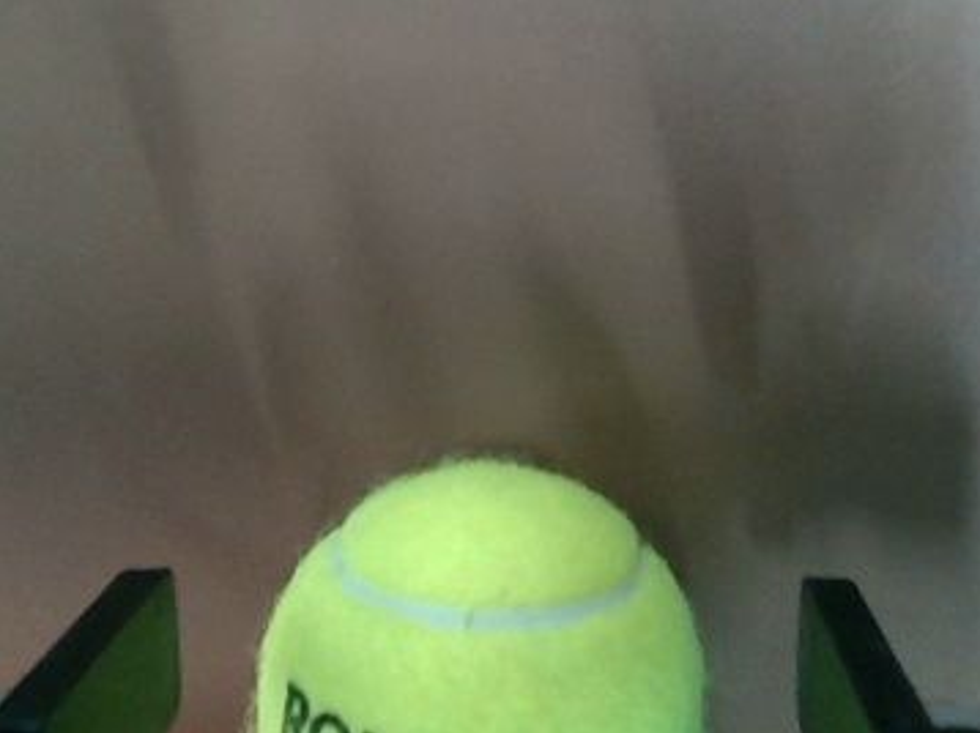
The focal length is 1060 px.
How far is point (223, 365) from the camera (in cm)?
19.7
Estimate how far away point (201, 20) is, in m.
0.182
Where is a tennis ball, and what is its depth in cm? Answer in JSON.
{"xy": [485, 676], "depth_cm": 13.5}
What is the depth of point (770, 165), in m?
0.167
